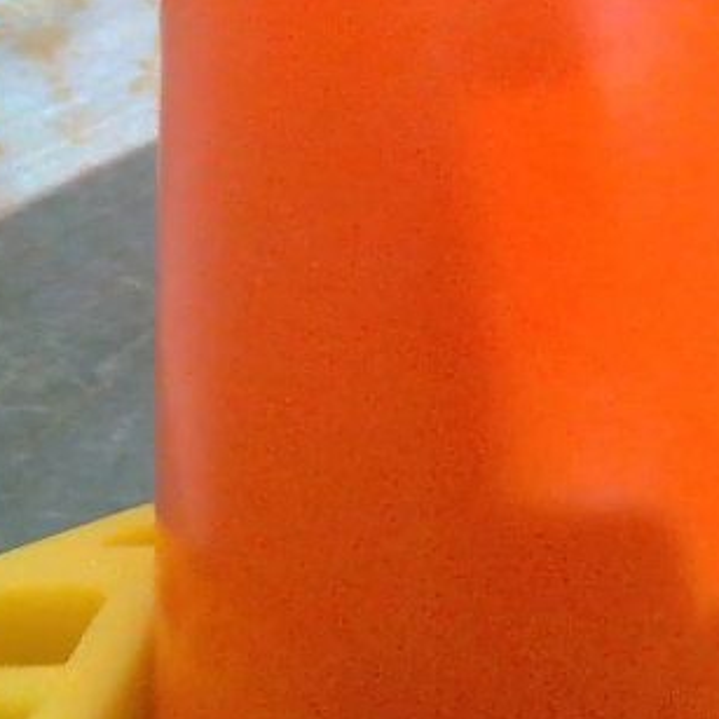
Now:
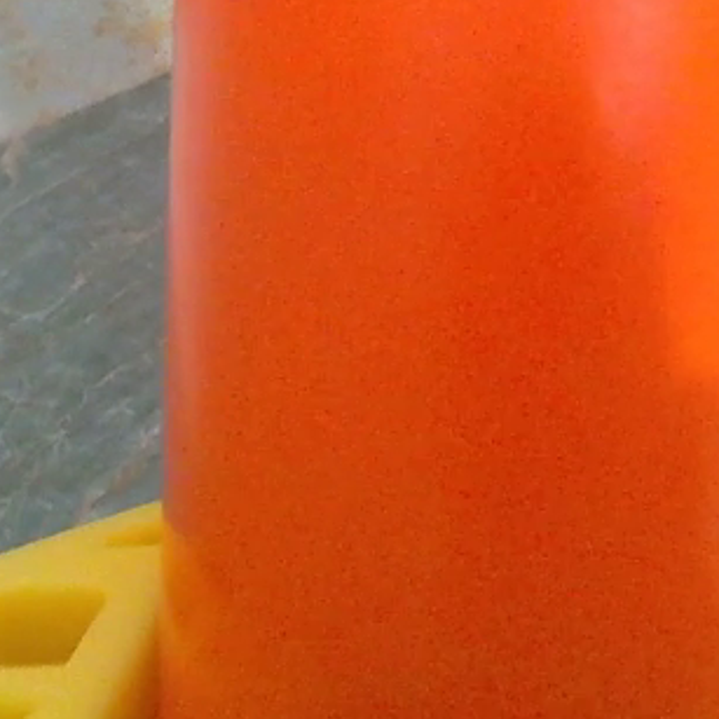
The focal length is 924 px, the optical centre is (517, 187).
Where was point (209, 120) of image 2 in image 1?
moved
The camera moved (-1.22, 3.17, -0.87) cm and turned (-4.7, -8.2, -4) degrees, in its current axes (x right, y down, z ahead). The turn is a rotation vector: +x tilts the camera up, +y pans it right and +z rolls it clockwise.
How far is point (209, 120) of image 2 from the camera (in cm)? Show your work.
Match in image 1: it moved, so can't triangulate
Depth: about 5.9 cm
